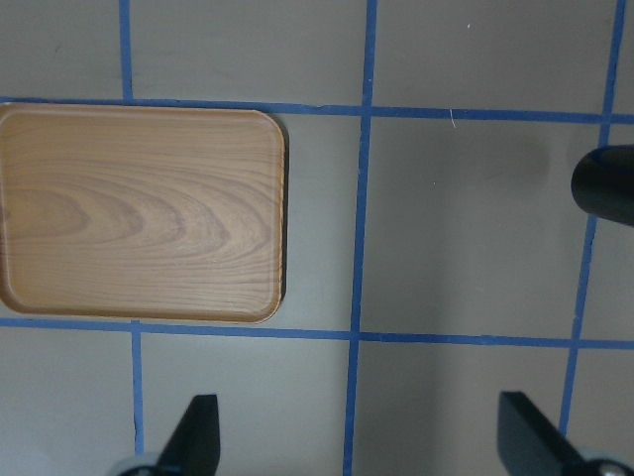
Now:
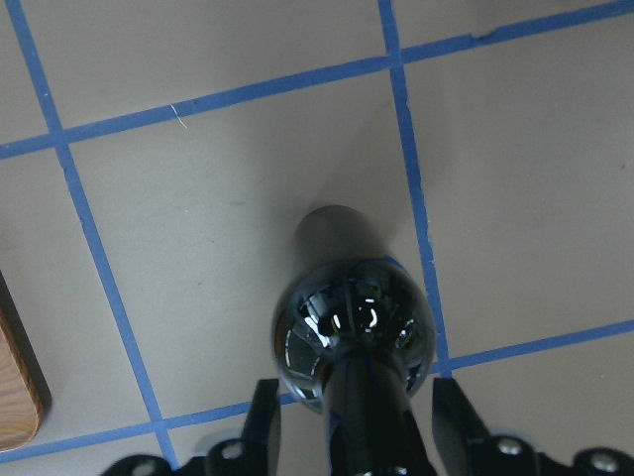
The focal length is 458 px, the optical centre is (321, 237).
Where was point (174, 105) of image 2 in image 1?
[452, 110]
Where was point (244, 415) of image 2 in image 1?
[421, 344]
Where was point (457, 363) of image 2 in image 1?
[584, 343]
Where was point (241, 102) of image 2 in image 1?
[496, 119]
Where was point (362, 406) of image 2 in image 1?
moved
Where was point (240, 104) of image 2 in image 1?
[495, 120]
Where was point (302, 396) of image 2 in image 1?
moved
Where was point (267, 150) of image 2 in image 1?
[503, 156]
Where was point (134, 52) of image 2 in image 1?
[438, 68]
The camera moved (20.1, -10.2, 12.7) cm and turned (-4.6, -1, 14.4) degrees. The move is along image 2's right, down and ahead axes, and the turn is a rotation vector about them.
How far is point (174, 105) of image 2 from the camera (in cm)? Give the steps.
Same point in image 1: (452, 110)
Lens distortion: small
With the camera's turn undone = (452, 110) rotated by (4.6, 1, -14.4) degrees = (423, 38)
Shift in x = 423 − 174 = 249 px
Pixels from centre = 423 − 321 = 102 px
Depth = (focal length × move right − pixels from centre × move ahead) ÷ shift = (458 × 20.1 − 102 × 12.7) ÷ 249 = (9205.8 − 1295.4) ÷ 249 = 7910.4 ÷ 249 = 31.8 cm
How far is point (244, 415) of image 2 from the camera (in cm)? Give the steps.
Same point in image 1: (421, 344)
Lens distortion: small
With the camera's turn undone = (421, 344) rotated by (4.6, 1, -14.4) degrees = (447, 278)
Shift in x = 447 − 244 = 203 px
Pixels from centre = 447 − 321 = 126 px
Depth = (focal length × move right − pixels from centre × move ahead) ÷ shift = (458 × 20.1 − 126 × 12.7) ÷ 203 = (9205.8 − 1600.2) ÷ 203 = 7605.6 ÷ 203 = 37.5 cm
